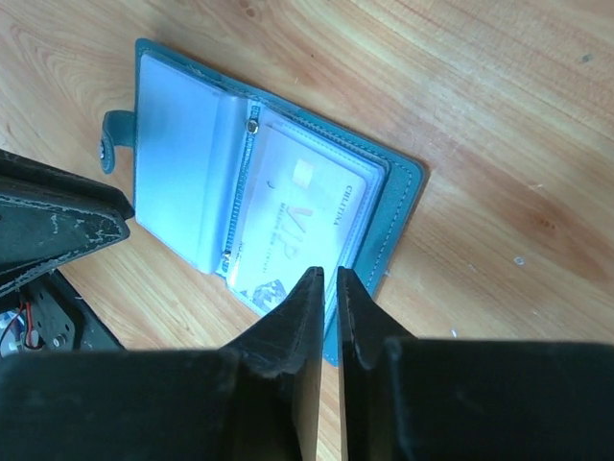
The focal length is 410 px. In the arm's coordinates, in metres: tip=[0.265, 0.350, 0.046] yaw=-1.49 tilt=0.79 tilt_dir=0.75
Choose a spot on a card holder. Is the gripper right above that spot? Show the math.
Card holder: at (272, 196)
Spot straight below the gripper: (343, 260)
Offset right in the picture ≈ -0.034 m
Offset up in the picture ≈ 0.023 m
Picture right, in the arm's axes = (cos(yaw), sin(yaw)) = (cos(-1.49), sin(-1.49)) = (0.081, -0.997)
Picture up, in the arm's axes = (-sin(yaw), cos(yaw)) = (0.997, 0.081)
Move = offset right * picture right + offset up * picture up = -0.034 * (0.081, -0.997) + 0.023 * (0.997, 0.081) = (0.020, 0.036) m
Target = tip + move = (0.265, 0.350) + (0.020, 0.036) = (0.285, 0.386) m
Distance to move = sqrt(0.020^2 + 0.036^2) = 0.041 m
Lined up (within 0.02 m)? 0.041 >= 0.02, so no
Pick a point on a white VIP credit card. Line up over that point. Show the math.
White VIP credit card: at (307, 191)
Spot straight below the gripper: (343, 260)
Offset right in the picture ≈ -0.016 m
Offset up in the picture ≈ 0.026 m
Picture right, in the arm's axes = (cos(yaw), sin(yaw)) = (cos(-1.49), sin(-1.49)) = (0.081, -0.997)
Picture up, in the arm's axes = (-sin(yaw), cos(yaw)) = (0.997, 0.081)
Move = offset right * picture right + offset up * picture up = -0.016 * (0.081, -0.997) + 0.026 * (0.997, 0.081) = (0.025, 0.018) m
Target = tip + move = (0.265, 0.350) + (0.025, 0.018) = (0.290, 0.368) m
Distance to move = sqrt(0.025^2 + 0.018^2) = 0.031 m
Lined up before the move (within 0.02 m)? 0.031 >= 0.02, so no
